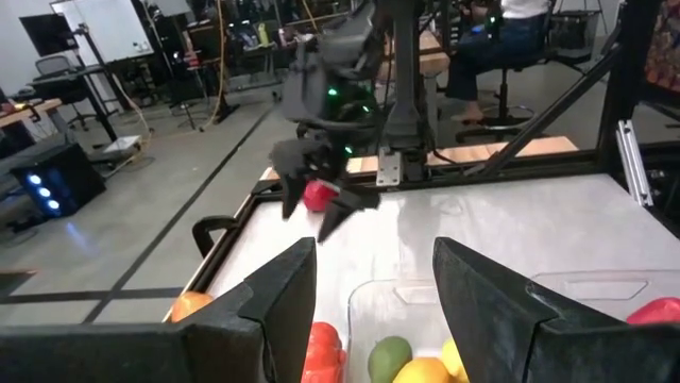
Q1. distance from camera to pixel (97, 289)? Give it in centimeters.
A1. Depth: 197.4 cm.

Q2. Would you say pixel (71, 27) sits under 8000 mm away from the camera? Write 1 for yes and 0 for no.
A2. 1

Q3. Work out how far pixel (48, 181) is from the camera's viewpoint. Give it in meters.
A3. Around 2.719 m.

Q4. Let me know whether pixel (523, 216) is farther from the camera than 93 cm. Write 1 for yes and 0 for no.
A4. 0

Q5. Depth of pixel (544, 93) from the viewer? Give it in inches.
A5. Around 127.4 in.

